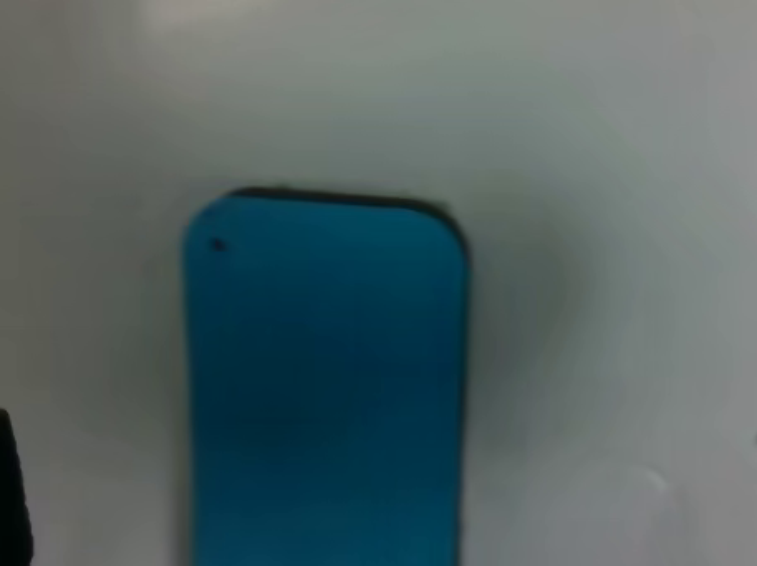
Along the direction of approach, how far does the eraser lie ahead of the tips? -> About 6.2cm.
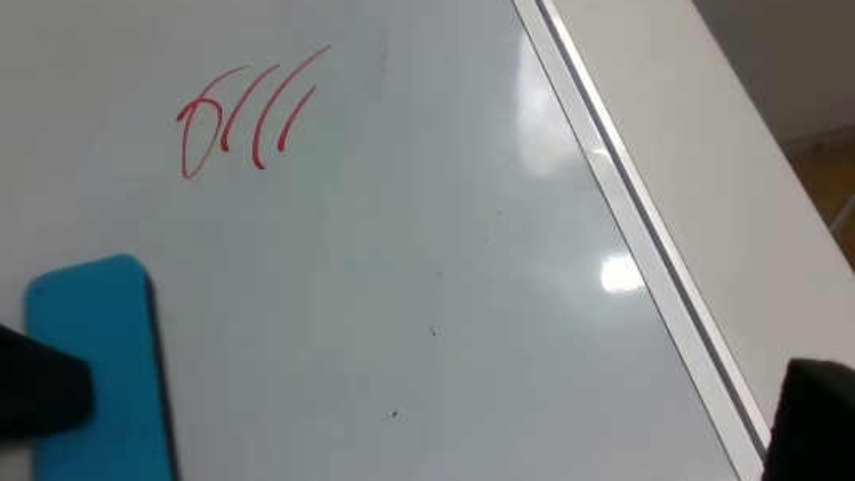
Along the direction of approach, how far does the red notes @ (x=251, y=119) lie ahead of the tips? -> About 36.5cm.
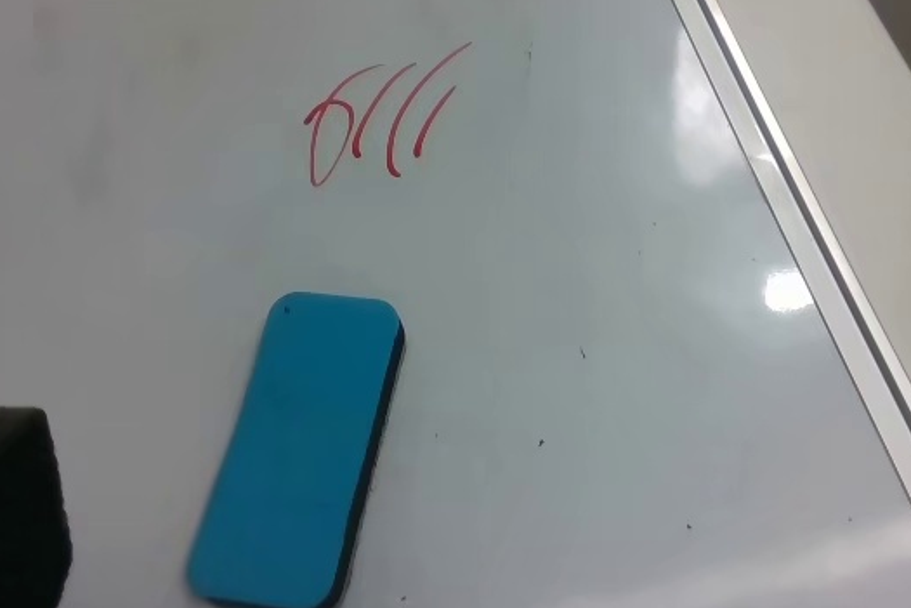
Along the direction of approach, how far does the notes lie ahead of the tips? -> About 36.3cm.
